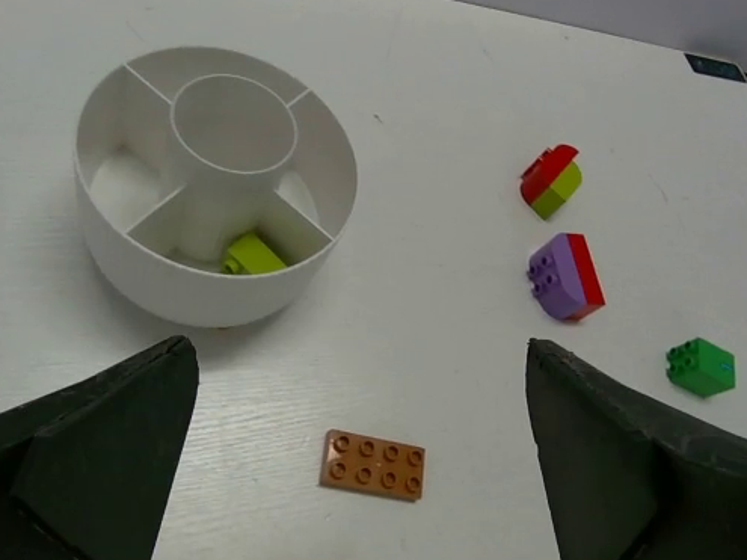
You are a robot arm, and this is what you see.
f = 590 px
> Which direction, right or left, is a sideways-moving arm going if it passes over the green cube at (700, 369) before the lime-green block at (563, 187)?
left
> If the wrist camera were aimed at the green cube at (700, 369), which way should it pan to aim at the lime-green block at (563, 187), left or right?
left
